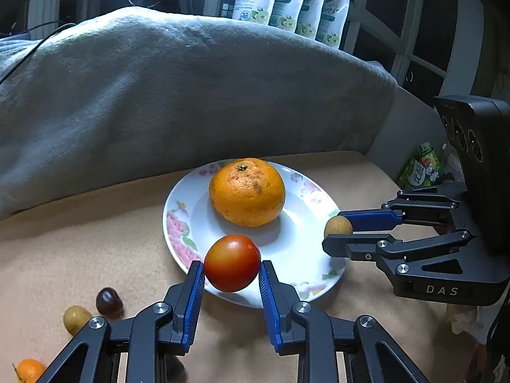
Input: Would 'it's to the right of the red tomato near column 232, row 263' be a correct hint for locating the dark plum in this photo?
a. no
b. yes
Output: a
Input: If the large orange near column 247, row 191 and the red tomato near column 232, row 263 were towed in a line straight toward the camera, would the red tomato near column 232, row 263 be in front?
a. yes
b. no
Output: a
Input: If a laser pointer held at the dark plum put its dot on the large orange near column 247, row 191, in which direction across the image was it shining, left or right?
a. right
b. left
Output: a
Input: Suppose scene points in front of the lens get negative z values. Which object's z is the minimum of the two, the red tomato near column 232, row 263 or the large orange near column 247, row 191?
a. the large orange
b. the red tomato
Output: a
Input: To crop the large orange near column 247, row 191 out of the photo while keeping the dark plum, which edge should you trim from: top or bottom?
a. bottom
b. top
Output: b
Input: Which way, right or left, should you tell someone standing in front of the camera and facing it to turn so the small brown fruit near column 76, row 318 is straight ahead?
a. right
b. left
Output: a
